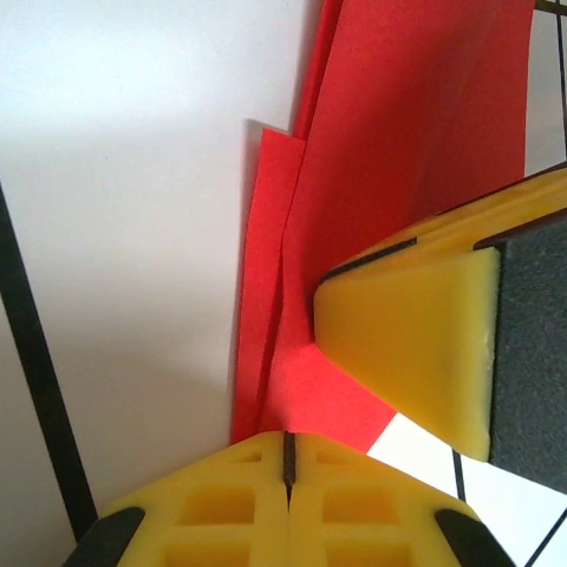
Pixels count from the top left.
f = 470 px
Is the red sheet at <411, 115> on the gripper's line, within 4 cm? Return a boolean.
False
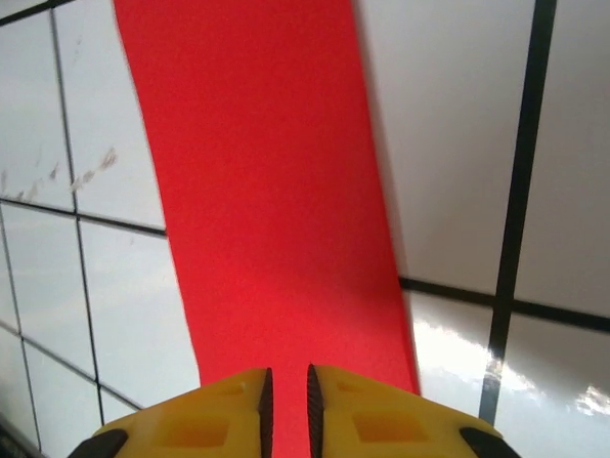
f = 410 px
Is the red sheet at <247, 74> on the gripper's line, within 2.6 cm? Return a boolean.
False
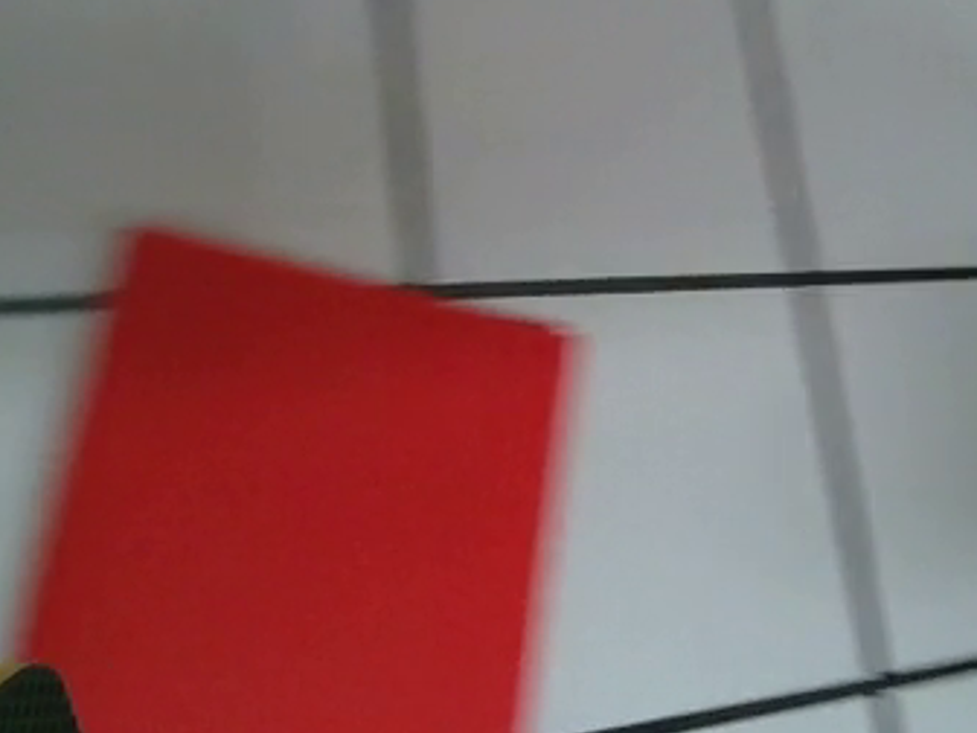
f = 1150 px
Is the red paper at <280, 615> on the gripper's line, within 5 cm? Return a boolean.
False
